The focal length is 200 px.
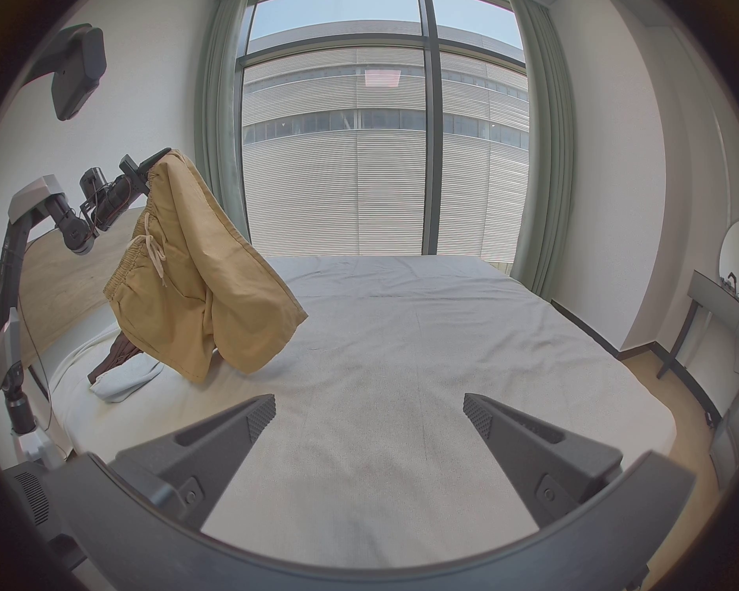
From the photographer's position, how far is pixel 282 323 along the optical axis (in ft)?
1.206

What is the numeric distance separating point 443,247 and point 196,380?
1517mm

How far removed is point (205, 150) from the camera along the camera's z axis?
3.330 ft

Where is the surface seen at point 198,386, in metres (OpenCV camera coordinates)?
(-0.397, 0.211, 0.362)

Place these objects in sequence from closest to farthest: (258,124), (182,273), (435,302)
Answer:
(182,273)
(435,302)
(258,124)

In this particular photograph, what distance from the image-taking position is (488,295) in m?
0.777

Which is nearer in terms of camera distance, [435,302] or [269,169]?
[435,302]

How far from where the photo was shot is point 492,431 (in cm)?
6.9

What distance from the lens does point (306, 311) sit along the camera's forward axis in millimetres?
674

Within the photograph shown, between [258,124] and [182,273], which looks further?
[258,124]

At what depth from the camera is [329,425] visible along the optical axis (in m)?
0.313

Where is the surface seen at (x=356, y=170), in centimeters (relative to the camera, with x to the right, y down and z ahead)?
(-9.2, -88.3, 130.1)

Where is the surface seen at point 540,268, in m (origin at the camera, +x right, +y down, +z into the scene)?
(1.302, -0.200, 1.263)

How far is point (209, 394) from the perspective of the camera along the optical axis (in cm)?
34.6

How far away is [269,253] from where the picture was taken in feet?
4.982

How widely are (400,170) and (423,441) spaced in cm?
152.2

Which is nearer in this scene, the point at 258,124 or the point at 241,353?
the point at 241,353

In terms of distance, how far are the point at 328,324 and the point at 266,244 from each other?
48.41 inches

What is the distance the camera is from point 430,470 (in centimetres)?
23.5

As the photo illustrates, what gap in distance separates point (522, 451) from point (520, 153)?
6.048 feet

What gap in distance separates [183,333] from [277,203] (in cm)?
131.1

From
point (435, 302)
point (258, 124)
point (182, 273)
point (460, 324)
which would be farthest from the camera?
point (258, 124)

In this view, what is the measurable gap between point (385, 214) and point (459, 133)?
0.793 m
